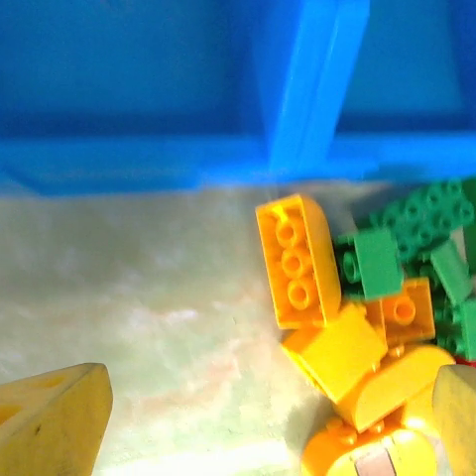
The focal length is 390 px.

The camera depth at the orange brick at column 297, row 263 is 203 mm.
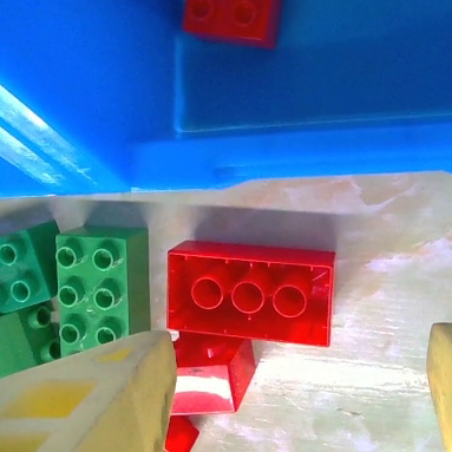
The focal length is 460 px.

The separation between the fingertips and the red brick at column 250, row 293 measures 87 mm.
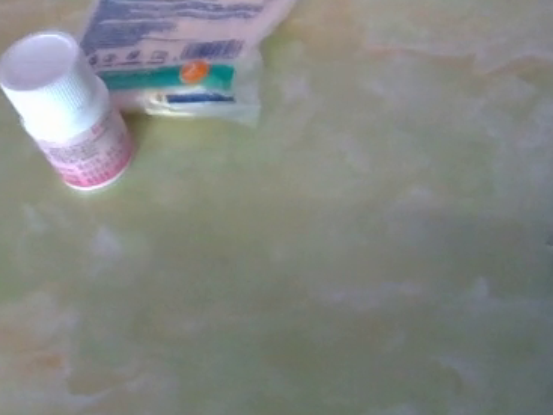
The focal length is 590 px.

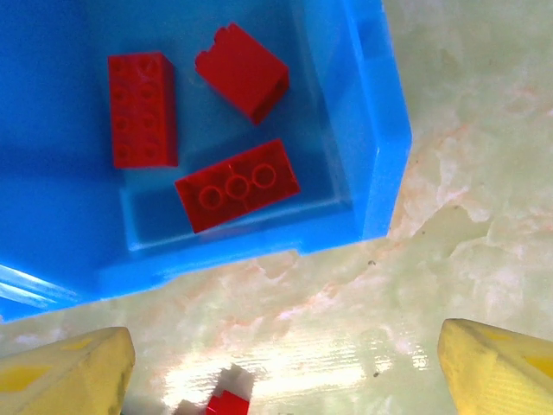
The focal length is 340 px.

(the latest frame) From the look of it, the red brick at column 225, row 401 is 209 mm from the camera.
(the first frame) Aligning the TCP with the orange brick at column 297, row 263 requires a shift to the right.
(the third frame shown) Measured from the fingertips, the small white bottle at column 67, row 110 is 104 mm away.
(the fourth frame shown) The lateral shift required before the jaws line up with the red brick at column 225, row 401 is 35 mm left.
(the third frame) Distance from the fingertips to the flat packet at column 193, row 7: 172 mm.
